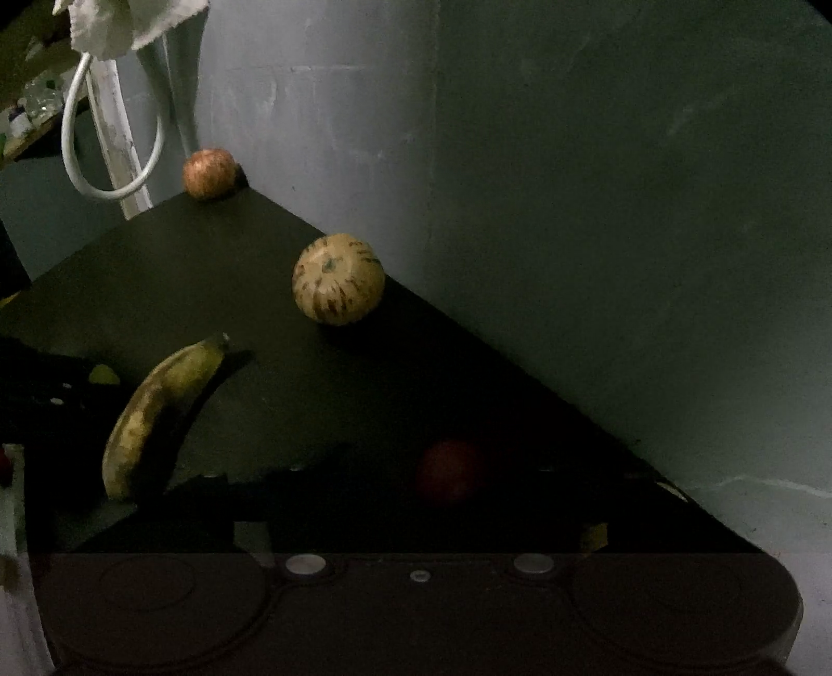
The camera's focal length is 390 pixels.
> Find the depth of the red fruit seen at x=452, y=468. I need it in centimeters. Just the number.
15.2
> How wide must the gripper open to fit around the red fruit seen at x=452, y=468, in centimeters? Just the number.
2.9
